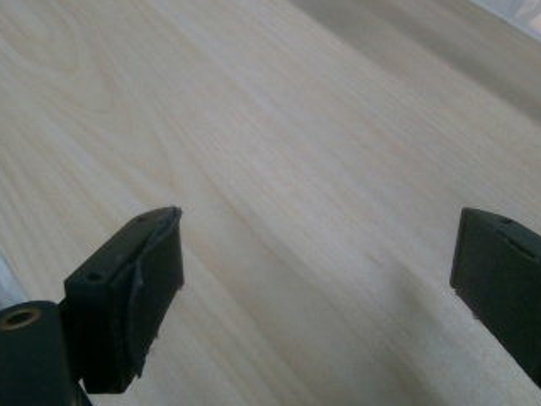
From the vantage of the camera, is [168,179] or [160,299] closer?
[160,299]

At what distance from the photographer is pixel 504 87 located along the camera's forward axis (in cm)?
14.5

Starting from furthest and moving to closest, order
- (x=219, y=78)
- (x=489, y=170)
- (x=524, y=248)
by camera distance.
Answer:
(x=219, y=78)
(x=489, y=170)
(x=524, y=248)

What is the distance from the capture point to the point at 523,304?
7.1 cm

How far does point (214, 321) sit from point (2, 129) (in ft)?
0.397

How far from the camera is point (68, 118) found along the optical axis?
154 millimetres

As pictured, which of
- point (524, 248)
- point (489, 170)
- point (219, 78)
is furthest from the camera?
point (219, 78)

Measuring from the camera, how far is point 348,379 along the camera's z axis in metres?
0.109

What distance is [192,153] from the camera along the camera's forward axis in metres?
0.143

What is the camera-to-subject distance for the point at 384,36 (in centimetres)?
15.9

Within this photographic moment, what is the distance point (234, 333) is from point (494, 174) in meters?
0.107

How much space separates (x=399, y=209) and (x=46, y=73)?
0.160 metres

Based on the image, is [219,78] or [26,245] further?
[219,78]

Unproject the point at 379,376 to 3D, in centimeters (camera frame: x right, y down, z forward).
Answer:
(3.2, 5.1, 10.8)

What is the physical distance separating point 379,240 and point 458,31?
10.5 cm

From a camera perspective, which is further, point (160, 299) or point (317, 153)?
point (317, 153)

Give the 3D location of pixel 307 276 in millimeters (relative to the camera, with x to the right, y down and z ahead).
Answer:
(12, 24, 121)

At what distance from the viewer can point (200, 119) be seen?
148mm

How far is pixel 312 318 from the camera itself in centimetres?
11.6

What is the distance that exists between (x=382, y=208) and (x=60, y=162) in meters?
0.124

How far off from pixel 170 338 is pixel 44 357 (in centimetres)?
6.7

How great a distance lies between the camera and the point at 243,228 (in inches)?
5.09

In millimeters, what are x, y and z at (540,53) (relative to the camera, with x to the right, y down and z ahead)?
(114, -63, 151)
